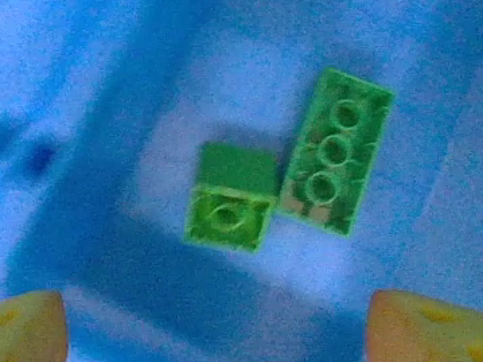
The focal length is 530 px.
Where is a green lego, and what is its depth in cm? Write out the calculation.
Position in the image: (330, 168)
Edge pixels: (311, 223), (359, 80)
Size in pixels = sqrt((359 - 311)^2 + (223 - 80)^2) = 151 px
Real size ≈ 6.2 cm
Distance from the camera = focal length * real size / size in pixels = 530 * 6.2 / 151 = 21.8 cm
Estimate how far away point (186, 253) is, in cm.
22.8
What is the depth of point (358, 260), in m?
0.230
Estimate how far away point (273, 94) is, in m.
0.240
